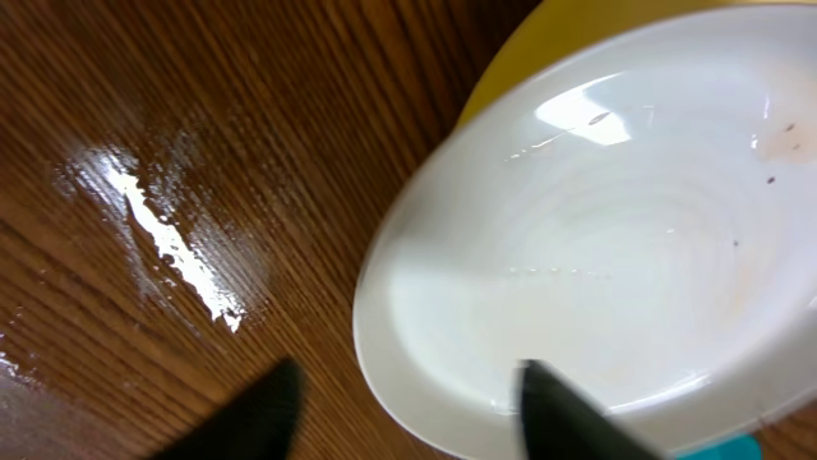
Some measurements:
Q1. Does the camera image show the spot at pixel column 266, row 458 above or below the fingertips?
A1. below

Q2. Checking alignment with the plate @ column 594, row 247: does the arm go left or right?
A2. right

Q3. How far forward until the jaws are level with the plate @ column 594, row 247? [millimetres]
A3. 66

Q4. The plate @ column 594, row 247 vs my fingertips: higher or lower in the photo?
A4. higher

